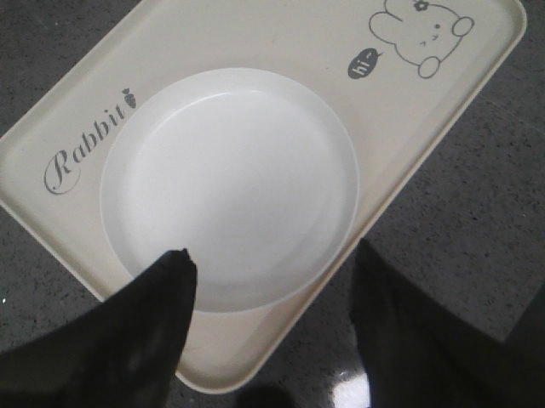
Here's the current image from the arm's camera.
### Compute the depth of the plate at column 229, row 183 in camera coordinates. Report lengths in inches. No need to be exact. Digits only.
12

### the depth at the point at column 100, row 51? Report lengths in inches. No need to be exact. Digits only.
14

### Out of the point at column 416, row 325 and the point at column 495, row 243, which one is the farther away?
point at column 495, row 243

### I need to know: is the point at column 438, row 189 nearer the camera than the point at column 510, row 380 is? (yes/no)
no

